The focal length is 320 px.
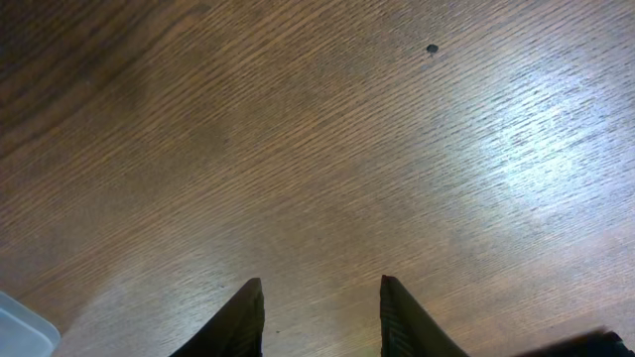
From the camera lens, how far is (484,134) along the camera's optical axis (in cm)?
16.6

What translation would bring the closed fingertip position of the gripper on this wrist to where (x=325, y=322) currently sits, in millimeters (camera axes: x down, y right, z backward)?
(69, 8, -135)

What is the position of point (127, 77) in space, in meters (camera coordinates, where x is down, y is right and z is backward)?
(-0.049, -0.091, -0.156)

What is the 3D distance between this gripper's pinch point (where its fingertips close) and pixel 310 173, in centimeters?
9.1

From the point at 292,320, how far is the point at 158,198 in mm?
125

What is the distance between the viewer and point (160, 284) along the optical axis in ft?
0.712

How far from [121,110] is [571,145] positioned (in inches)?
9.21

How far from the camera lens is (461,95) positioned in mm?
157

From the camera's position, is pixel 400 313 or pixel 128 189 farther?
pixel 128 189

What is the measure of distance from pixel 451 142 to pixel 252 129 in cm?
10.4

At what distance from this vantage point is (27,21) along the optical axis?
0.478ft

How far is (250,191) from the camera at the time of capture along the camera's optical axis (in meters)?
0.183

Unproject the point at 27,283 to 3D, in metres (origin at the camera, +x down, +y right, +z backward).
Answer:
(0.073, -0.197, -0.219)

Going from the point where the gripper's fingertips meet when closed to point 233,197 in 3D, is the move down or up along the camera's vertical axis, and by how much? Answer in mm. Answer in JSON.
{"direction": "up", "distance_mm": 23}

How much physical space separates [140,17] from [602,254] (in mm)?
290

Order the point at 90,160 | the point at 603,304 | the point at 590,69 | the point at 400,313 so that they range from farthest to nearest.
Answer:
the point at 603,304, the point at 90,160, the point at 590,69, the point at 400,313

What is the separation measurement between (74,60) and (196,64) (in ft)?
0.194

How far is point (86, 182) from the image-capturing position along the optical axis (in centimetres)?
18.3

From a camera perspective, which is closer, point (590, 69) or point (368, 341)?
point (590, 69)

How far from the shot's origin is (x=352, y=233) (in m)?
0.195

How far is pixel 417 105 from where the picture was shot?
16.0cm

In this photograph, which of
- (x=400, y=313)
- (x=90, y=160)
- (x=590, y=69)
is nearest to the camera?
(x=400, y=313)

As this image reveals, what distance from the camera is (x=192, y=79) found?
15.6 cm

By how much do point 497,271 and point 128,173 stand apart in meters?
0.233

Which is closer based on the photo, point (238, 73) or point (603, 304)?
point (238, 73)

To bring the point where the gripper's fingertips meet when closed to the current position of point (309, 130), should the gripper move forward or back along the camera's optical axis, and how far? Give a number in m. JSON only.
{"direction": "forward", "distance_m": 0.072}

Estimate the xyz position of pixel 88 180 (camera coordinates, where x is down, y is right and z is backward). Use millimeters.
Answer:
(2, -129, -182)
